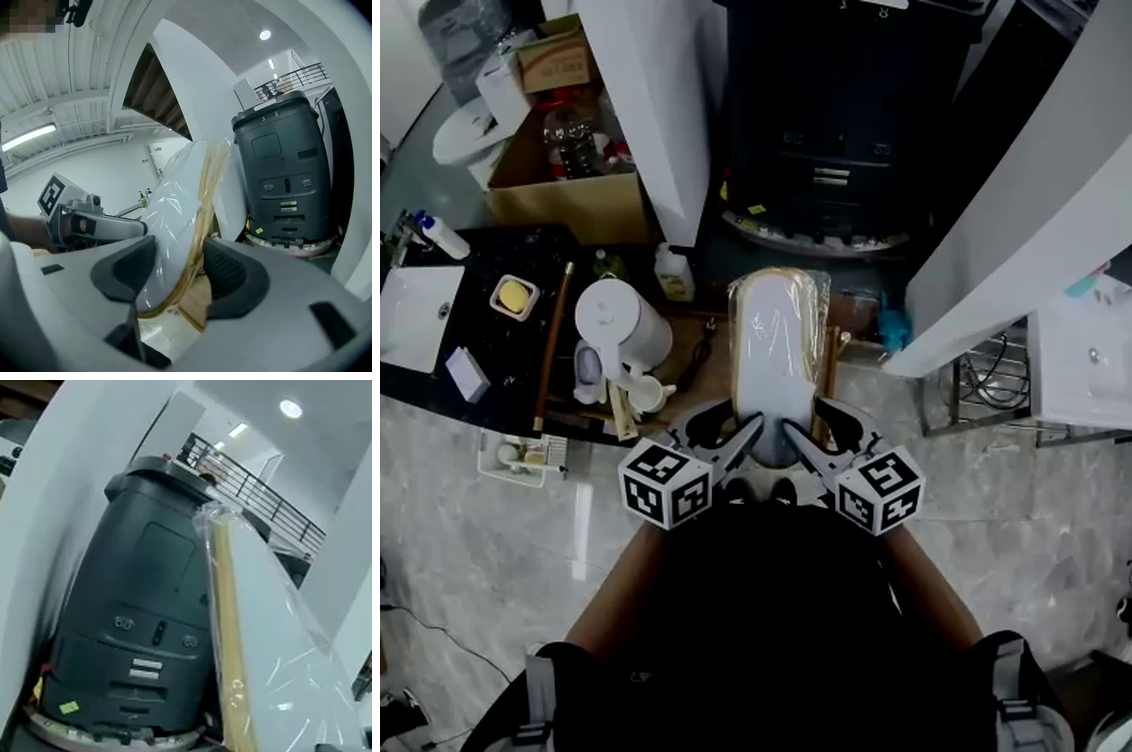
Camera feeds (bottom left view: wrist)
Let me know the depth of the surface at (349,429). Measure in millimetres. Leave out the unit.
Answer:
4241
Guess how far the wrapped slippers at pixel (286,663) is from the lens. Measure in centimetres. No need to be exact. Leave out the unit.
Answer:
11
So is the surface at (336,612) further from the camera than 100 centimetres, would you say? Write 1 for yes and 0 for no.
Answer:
0
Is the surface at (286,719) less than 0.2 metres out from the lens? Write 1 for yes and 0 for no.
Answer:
1
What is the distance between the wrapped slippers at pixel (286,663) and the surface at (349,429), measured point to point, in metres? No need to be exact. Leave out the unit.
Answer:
5.98
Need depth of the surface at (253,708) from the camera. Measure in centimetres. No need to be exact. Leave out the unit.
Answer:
9
